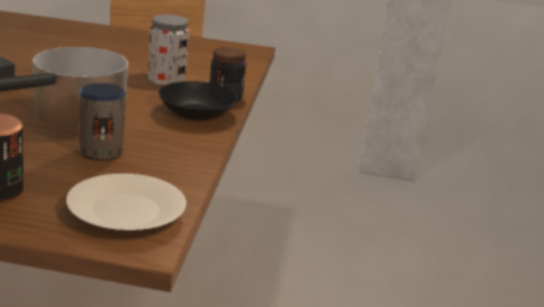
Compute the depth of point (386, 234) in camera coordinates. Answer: 2.48m
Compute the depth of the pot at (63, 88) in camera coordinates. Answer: 1.37m
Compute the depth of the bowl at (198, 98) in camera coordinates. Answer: 1.56m
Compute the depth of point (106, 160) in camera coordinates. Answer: 1.29m
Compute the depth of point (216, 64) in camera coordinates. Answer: 1.56m
